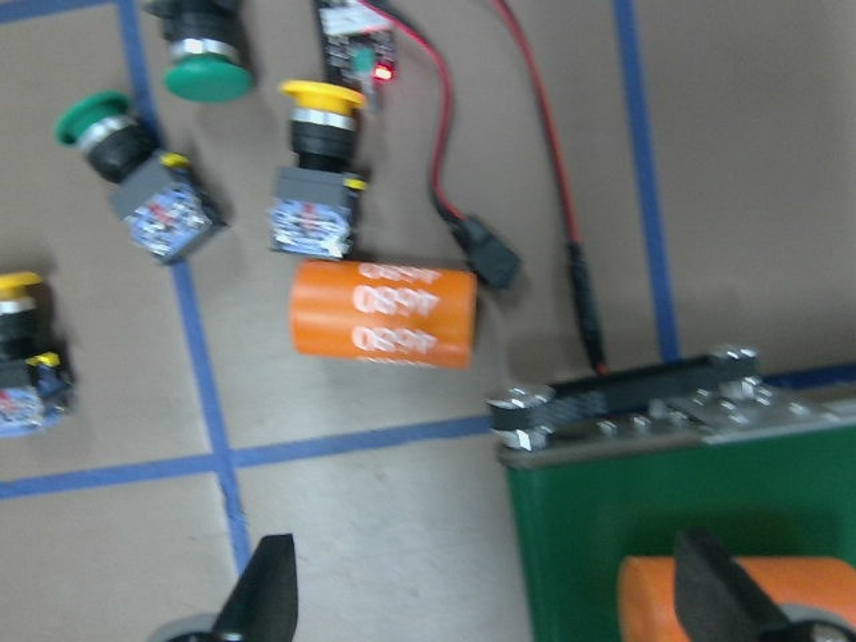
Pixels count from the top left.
- To slide the green button at (203, 79) away from the plain orange cylinder at (816, 582), which way should I push it, right or left, from the camera's view?
- Left.
- When a scanner sweeps this picture from top to bottom, does it reach the green button at (203, 79) later than the plain orange cylinder at (816, 582)?
- No.
- Is the plain orange cylinder at (816, 582) in the direction the gripper goes when it moves left in the camera image?
- No.
